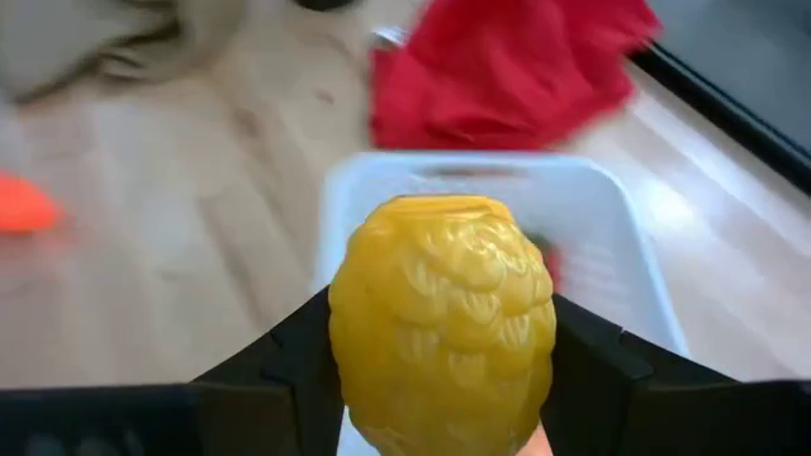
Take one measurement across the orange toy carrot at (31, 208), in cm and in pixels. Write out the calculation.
Physical size ≈ 2.9 cm
Edges: (31, 184), (31, 231)
Apparent size = 231 − 184 = 47 px
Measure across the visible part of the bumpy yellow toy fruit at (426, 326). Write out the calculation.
Physical size ≈ 4.2 cm
Edges: (330, 326), (554, 326)
Apparent size = 554 − 330 = 224 px
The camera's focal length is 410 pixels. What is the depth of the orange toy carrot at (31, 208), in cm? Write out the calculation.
Depth = focal length × physical size / apparent size = 410 × 2.9 / 47 = 25.3 cm
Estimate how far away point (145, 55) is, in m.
0.344
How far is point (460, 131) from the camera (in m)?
0.305
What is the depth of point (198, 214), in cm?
28.3
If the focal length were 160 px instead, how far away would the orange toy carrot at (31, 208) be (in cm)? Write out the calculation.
Depth = focal length × physical size / apparent size = 160 × 2.9 / 47 = 9.9 cm
